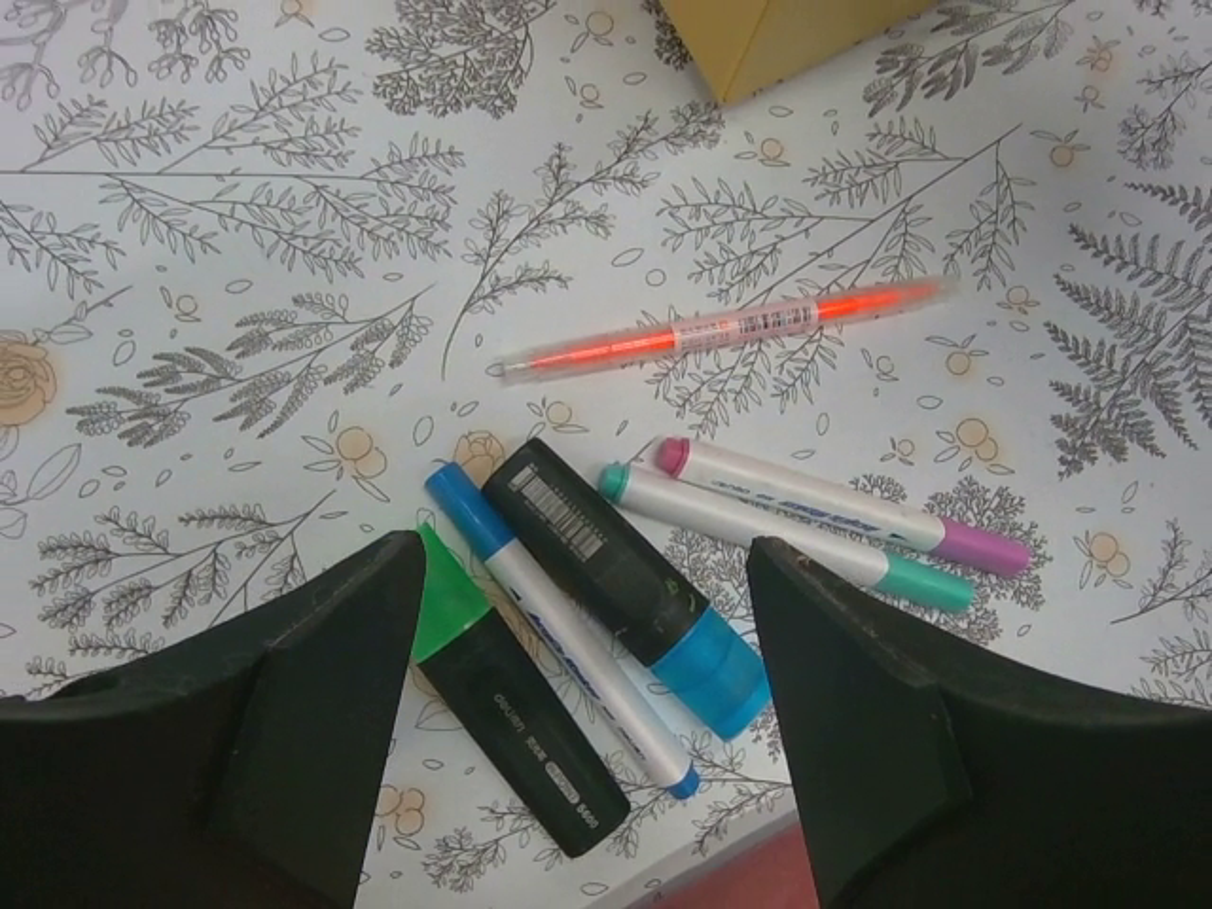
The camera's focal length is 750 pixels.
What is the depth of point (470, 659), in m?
0.211
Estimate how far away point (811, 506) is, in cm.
23.3
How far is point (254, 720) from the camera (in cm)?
7.7
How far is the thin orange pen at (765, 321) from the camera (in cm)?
25.5
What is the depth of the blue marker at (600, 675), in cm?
22.3
